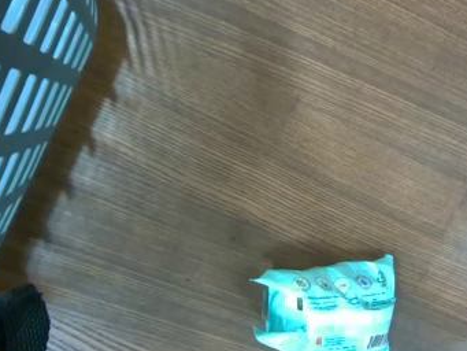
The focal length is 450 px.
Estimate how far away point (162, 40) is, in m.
0.327
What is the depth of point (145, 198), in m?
0.329
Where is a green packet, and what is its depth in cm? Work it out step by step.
Position in the image: (327, 309)
Opposite edges: (263, 313), (393, 306)
Size in pixels = √((393 − 263)² + (313 − 306)²) = 130 px
True size ≈ 9.8 cm
Distance = focal length × true size ÷ size in pixels = 450 × 9.8 ÷ 130 = 33.9 cm
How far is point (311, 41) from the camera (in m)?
0.345
